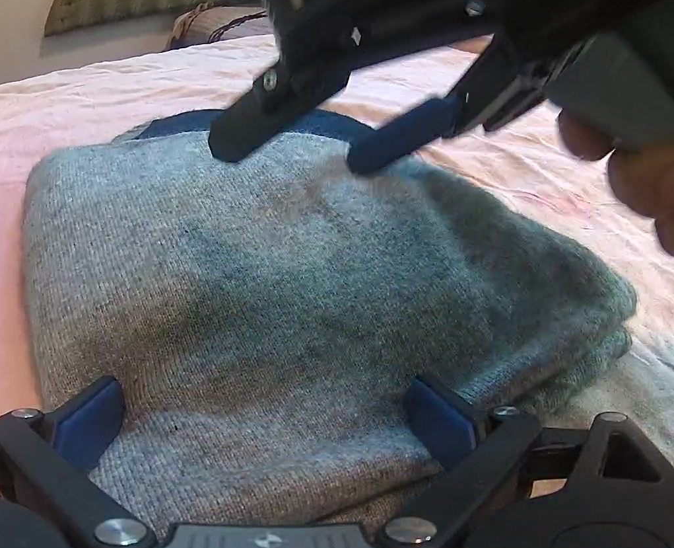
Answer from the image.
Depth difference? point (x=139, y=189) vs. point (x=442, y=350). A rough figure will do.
Point (x=139, y=189) is farther by 4 cm.

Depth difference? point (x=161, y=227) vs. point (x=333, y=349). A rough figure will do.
Point (x=161, y=227) is farther by 3 cm.

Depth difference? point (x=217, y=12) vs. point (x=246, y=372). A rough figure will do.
Point (x=217, y=12) is farther by 103 cm.

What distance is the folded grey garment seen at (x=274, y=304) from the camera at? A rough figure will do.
Roughly 16 cm from the viewpoint.

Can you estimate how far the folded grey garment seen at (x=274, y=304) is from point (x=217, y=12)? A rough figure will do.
Roughly 127 cm in a straight line.

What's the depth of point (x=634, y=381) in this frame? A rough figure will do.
Maybe 18 cm.

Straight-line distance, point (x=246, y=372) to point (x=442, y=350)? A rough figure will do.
Estimated: 6 cm.

